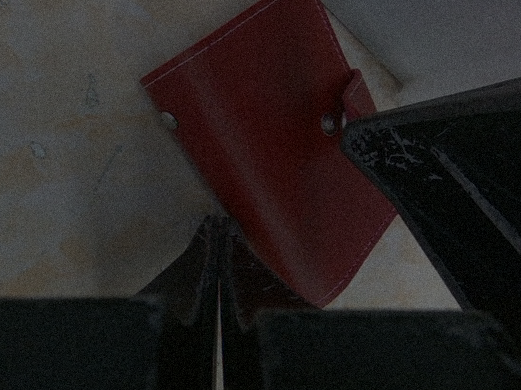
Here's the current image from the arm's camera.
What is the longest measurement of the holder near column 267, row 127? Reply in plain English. Roughly 10.5 centimeters at its longest.
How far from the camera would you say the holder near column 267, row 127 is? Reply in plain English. The camera is 14.5 centimeters from the holder near column 267, row 127.
